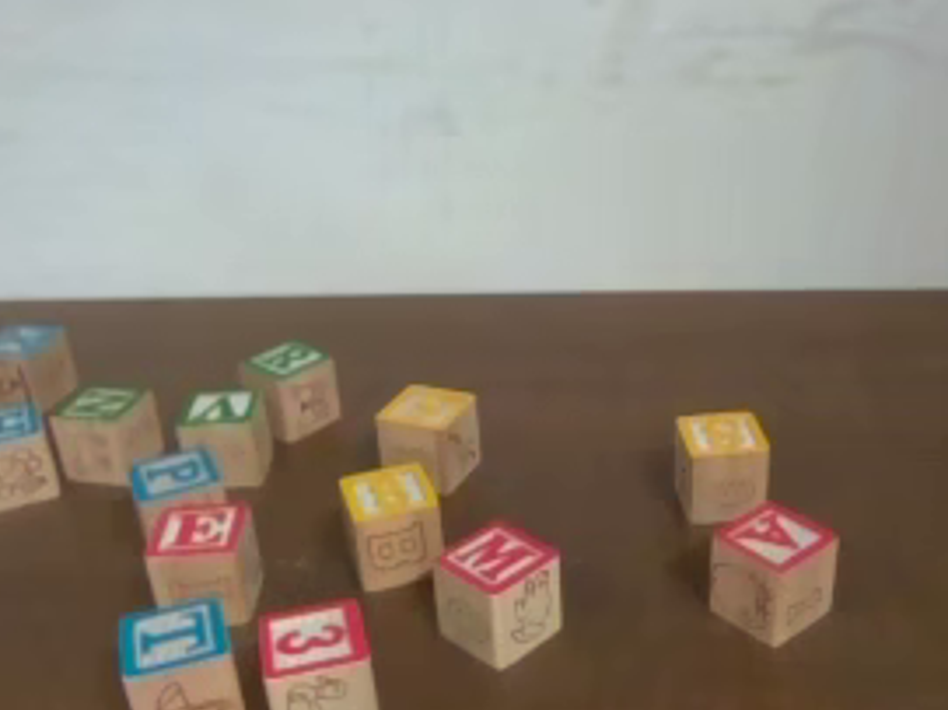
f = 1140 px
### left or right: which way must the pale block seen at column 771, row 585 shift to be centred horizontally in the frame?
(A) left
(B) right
A

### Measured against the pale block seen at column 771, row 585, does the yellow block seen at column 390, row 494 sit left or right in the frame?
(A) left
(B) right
A

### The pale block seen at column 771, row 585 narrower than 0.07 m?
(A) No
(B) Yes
B

